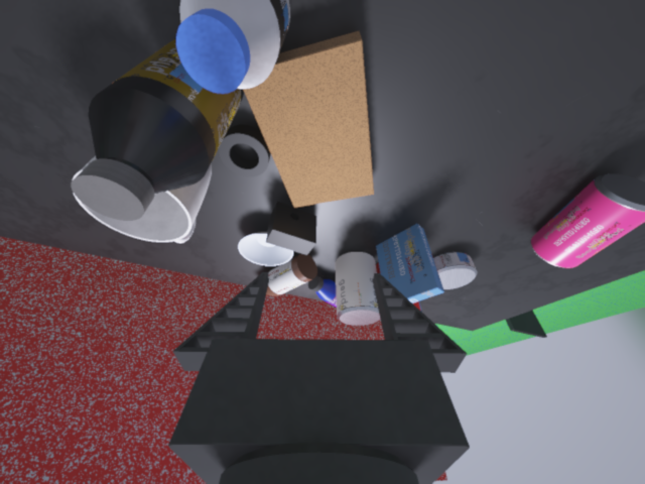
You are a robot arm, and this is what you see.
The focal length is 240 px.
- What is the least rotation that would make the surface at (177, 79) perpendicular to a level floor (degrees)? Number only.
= 0
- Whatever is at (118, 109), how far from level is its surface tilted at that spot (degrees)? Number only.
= 59
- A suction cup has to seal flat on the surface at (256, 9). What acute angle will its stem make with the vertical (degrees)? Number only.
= 62
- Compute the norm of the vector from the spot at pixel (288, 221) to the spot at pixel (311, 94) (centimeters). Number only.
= 16.1
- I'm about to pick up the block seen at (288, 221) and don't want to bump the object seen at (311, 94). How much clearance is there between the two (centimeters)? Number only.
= 2.3
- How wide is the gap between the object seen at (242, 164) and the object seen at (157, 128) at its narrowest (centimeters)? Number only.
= 1.3
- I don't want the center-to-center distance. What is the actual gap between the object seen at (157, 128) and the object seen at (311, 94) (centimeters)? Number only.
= 0.4
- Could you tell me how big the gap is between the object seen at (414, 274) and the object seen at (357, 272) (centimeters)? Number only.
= 2.0
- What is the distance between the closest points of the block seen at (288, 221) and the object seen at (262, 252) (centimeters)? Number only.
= 1.2
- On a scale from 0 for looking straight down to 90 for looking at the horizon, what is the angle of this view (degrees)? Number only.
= 52
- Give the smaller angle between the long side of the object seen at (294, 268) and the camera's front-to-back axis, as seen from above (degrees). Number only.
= 47
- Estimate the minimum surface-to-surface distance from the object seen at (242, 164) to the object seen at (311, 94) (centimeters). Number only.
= 0.6
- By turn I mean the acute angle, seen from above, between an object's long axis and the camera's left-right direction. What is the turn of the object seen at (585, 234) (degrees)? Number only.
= 89
